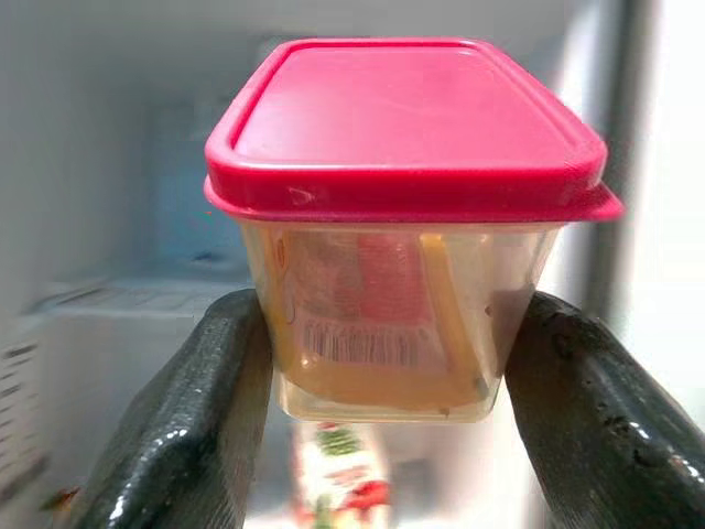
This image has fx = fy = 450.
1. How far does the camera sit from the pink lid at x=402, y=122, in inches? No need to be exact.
3 inches
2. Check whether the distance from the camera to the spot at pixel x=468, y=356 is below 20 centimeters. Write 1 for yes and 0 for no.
1
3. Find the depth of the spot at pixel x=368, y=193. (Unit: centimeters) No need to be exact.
6 centimeters
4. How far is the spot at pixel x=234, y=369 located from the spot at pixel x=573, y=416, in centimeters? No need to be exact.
5 centimeters
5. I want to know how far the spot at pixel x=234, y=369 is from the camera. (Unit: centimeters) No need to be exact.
7 centimeters
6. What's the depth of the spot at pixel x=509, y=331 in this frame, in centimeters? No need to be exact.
8 centimeters
